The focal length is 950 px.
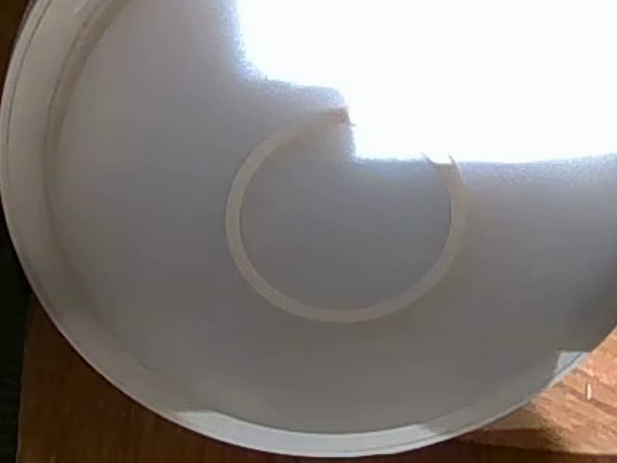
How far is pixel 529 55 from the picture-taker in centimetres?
9.1

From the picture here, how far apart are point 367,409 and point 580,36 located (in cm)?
4.8

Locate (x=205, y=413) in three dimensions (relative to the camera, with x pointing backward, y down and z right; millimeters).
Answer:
(-112, 22, -13)

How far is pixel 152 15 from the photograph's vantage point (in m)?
0.087

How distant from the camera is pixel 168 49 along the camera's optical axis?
88 millimetres

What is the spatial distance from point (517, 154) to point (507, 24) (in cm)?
1.3

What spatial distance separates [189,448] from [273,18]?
13.5 cm

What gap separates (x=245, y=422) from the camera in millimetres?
113

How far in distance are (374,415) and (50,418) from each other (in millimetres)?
92

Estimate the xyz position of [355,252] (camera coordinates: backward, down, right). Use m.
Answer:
(-0.100, 0.002, 0.004)

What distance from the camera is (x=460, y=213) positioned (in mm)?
99

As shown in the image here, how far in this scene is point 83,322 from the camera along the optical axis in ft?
0.347

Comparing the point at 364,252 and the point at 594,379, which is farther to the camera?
the point at 594,379

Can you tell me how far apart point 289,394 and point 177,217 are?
0.027 meters

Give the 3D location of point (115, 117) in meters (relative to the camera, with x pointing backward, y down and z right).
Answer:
(-0.092, -0.011, -0.019)

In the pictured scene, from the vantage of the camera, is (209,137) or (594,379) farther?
(594,379)

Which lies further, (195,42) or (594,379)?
(594,379)

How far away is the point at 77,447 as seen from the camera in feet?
0.601

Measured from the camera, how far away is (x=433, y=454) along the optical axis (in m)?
0.240

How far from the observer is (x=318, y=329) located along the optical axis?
10.5 cm
